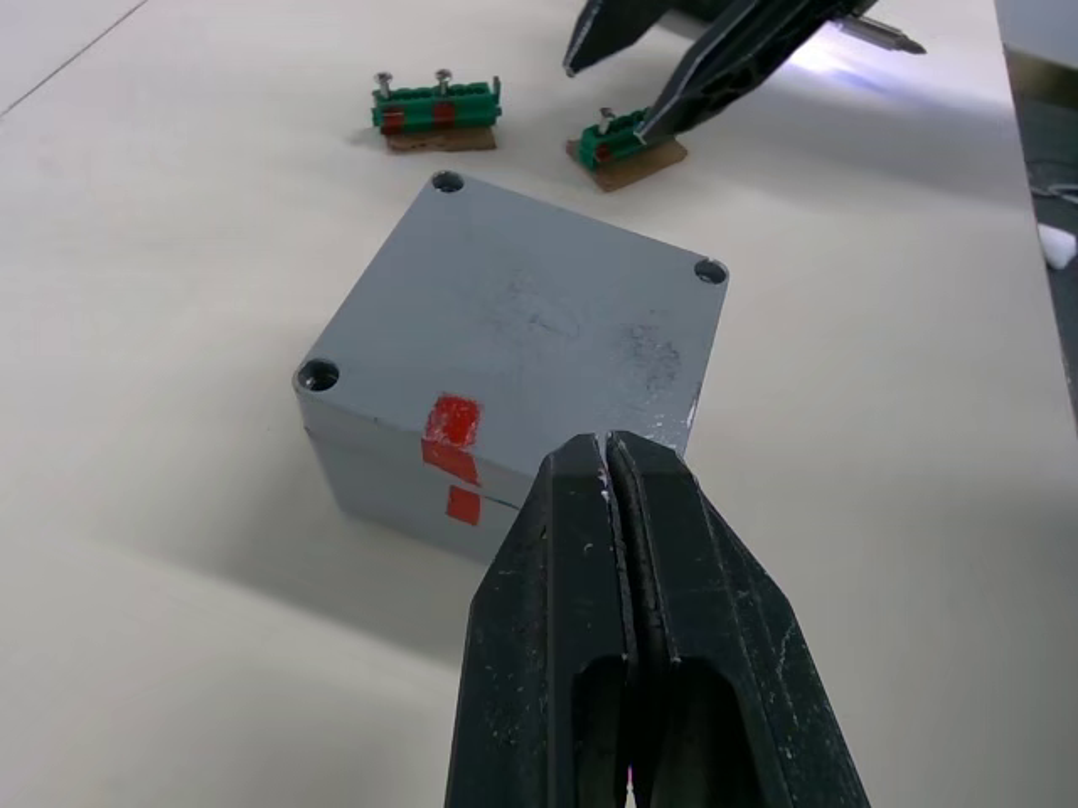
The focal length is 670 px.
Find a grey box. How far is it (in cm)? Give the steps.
Location: (511, 324)
Edges: (332, 320), (687, 440)
Span in the image = sqrt((687 - 332)^2 + (440 - 320)^2) = 375 px
Actual span ≈ 7.4 cm
Depth = focal length * actual span / span in the image = 670 * 7.4 / 375 = 13.2 cm
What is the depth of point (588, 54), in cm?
24.1
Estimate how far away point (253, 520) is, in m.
0.16
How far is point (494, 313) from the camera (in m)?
0.14
